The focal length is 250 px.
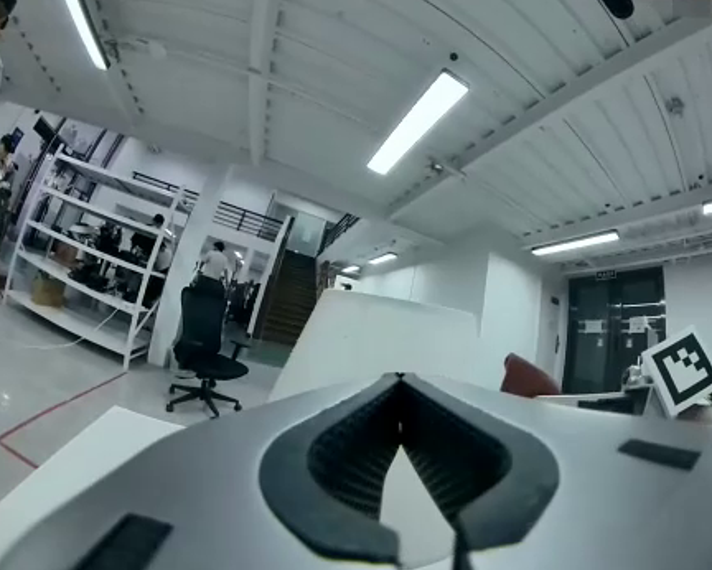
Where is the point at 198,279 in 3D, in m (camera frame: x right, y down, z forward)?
(-1.434, -0.026, 2.134)

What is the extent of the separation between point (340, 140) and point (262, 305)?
3.468 metres

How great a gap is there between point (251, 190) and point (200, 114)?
4069 mm

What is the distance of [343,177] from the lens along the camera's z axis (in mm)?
3127

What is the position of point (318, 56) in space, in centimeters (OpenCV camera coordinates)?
(-35.6, -174.5, 147.7)

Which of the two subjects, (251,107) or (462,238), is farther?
(462,238)

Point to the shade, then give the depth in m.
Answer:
(379, 340), 0.164 m

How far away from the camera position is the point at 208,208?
2834 millimetres

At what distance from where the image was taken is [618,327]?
267.8cm

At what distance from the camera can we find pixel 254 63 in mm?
1446

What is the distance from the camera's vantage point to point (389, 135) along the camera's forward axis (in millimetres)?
1651

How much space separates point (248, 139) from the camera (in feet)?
9.126

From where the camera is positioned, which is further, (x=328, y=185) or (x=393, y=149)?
(x=328, y=185)

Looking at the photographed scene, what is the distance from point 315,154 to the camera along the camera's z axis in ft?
9.157

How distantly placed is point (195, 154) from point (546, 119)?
13.108 ft

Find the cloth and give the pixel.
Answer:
(529, 378)

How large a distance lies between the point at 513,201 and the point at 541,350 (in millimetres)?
2483

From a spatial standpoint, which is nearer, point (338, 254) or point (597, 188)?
point (597, 188)

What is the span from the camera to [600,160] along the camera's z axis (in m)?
1.439
